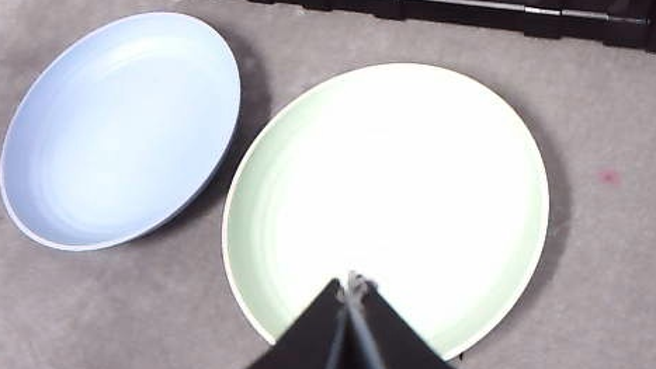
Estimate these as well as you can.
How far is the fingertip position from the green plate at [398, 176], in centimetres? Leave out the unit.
28.9
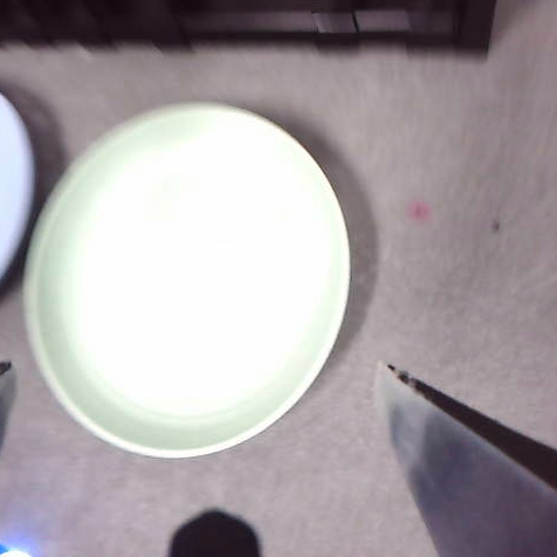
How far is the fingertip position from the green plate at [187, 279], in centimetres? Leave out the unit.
20.2
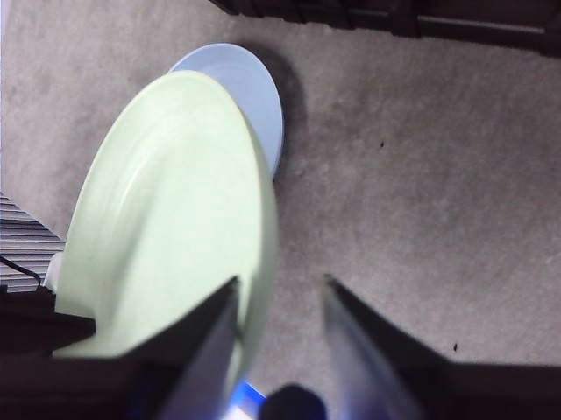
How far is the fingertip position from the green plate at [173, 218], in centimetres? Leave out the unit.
11.5
